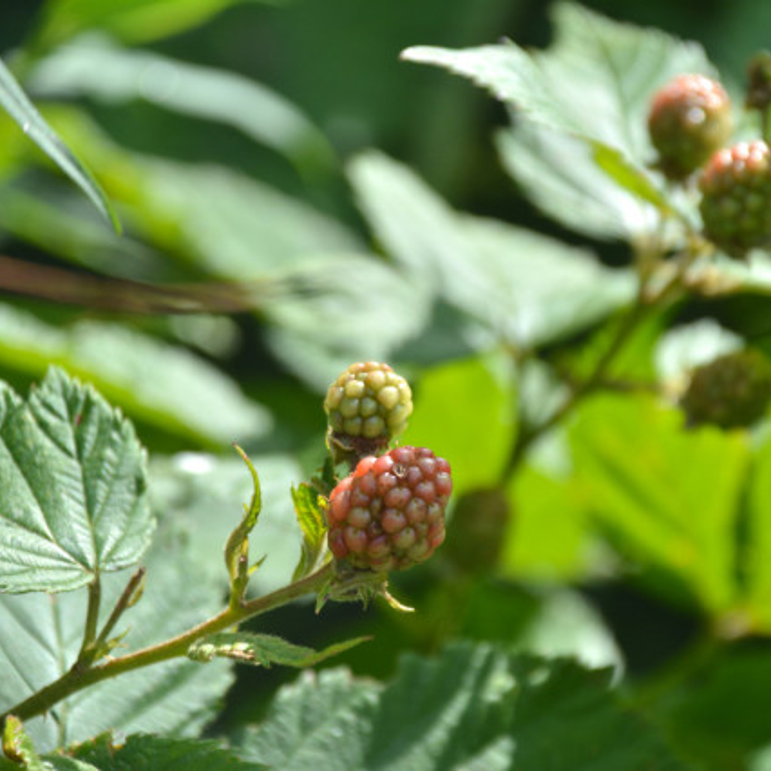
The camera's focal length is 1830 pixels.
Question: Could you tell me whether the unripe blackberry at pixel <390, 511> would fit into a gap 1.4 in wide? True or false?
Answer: True.

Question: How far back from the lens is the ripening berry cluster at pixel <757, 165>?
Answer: 24.2 cm.

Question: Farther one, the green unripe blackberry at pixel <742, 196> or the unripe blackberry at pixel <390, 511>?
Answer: The green unripe blackberry.

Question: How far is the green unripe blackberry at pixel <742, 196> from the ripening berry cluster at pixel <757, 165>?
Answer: 0.5 cm.

